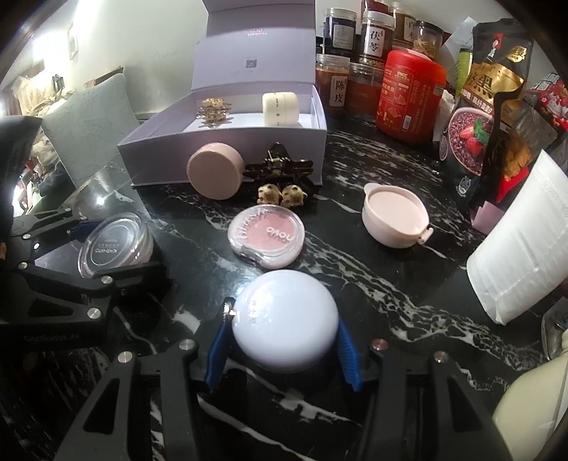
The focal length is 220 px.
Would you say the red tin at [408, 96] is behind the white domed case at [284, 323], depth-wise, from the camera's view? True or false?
true
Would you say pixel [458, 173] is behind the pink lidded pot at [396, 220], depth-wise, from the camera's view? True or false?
true
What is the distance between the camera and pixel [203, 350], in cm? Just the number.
7.3
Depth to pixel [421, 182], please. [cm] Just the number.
21.9
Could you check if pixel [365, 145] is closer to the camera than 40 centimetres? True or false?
true
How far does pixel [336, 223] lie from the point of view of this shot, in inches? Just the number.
6.9
